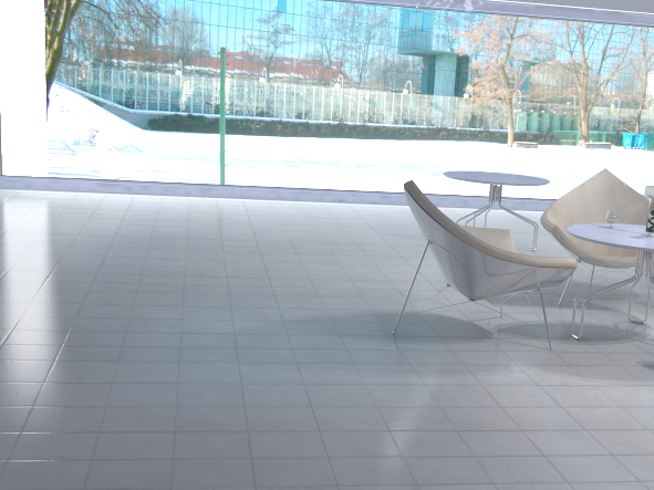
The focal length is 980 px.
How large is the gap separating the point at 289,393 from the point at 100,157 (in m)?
7.62

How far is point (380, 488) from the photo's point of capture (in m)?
2.97

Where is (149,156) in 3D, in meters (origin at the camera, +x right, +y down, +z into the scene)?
(-1.93, -0.96, 11.00)

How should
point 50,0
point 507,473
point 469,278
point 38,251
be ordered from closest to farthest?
point 507,473 < point 469,278 < point 38,251 < point 50,0

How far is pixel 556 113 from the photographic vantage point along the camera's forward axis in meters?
11.5

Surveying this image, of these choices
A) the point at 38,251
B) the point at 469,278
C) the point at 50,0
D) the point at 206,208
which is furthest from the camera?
the point at 50,0

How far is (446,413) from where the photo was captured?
369cm

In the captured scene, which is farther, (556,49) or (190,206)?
(556,49)

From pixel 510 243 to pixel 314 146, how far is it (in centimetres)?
618

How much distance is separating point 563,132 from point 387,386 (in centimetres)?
820

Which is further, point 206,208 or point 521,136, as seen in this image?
point 521,136

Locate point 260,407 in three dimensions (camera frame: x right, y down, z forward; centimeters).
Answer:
(-25, 61, 366)

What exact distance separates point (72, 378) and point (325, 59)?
767 centimetres

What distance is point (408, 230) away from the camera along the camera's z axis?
8166 millimetres

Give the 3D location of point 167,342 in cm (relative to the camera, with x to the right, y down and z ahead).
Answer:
(-72, 44, 447)

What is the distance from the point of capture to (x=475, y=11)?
9.54m

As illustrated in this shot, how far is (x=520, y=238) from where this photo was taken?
8092 millimetres

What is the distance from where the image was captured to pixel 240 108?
11032mm

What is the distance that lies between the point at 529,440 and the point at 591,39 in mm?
8839

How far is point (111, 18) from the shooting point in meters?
10.7

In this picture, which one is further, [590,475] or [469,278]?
[469,278]

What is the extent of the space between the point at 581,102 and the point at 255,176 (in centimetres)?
391

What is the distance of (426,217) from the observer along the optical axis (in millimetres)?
4615
